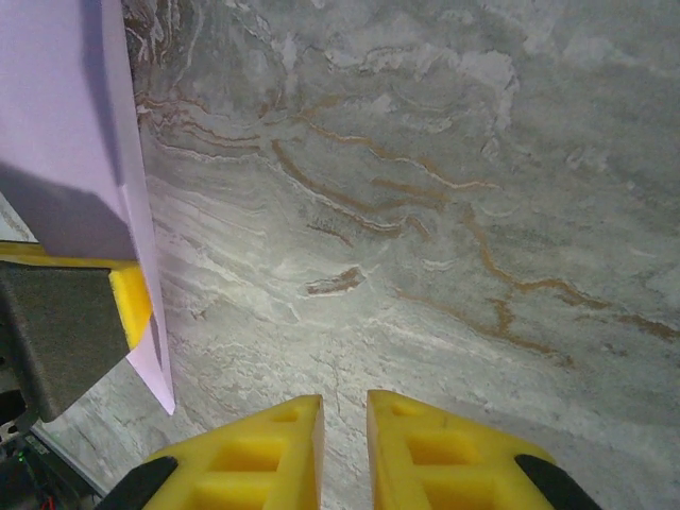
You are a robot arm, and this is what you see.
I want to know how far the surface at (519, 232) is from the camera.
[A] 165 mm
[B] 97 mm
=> [B]
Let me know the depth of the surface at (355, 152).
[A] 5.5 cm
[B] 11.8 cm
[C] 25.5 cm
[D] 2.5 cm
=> [B]
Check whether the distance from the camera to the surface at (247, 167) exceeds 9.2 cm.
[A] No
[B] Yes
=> [B]
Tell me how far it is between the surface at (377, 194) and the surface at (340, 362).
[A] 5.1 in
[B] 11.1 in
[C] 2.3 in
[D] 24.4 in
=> [C]
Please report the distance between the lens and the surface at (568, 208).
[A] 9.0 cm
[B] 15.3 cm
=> [A]
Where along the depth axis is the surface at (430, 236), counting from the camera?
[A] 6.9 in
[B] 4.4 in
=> [B]
